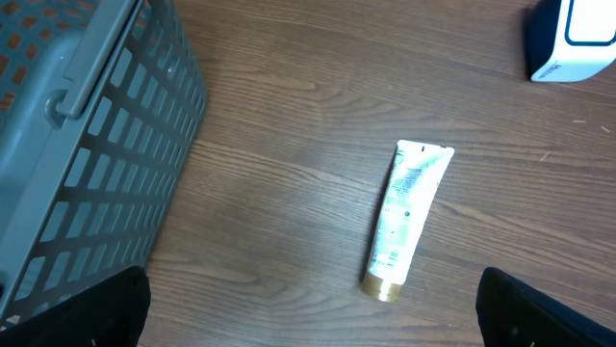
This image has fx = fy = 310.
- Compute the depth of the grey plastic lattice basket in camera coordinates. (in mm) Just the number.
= 189
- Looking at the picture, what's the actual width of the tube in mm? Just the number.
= 56
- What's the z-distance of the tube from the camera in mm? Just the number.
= 424
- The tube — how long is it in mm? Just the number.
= 217
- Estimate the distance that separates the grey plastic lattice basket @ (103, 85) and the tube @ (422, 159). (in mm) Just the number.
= 366
